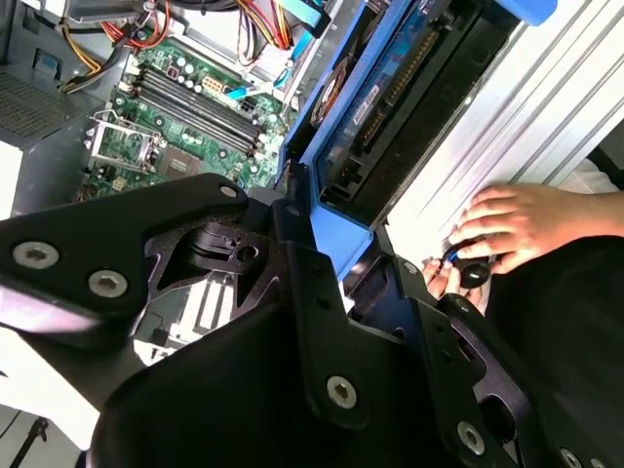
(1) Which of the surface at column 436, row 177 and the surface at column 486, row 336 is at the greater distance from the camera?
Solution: The surface at column 436, row 177.
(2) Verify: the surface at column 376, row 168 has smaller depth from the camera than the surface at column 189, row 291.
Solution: Yes.
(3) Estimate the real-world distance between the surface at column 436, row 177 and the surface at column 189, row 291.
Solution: 13.3 in.
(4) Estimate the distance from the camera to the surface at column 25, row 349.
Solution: 2.4 in.
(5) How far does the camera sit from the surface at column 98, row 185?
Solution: 17.8 in.
